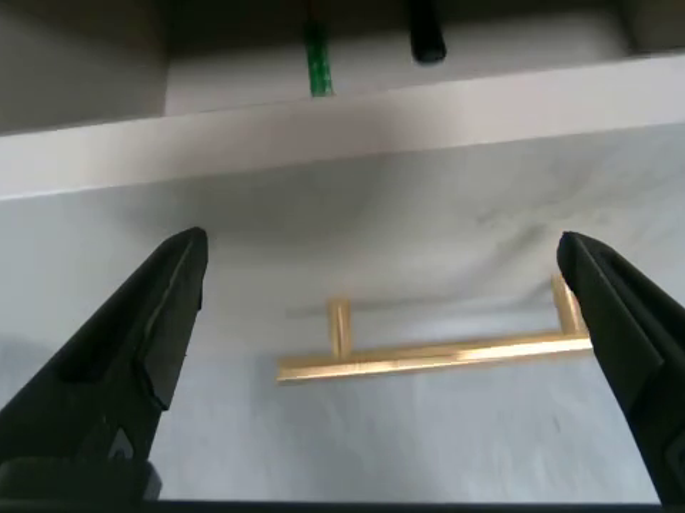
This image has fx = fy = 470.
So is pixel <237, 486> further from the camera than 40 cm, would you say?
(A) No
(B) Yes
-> A
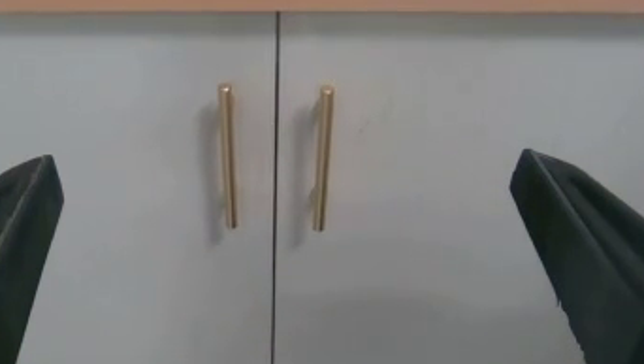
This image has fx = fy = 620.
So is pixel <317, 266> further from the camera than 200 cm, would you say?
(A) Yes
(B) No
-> B
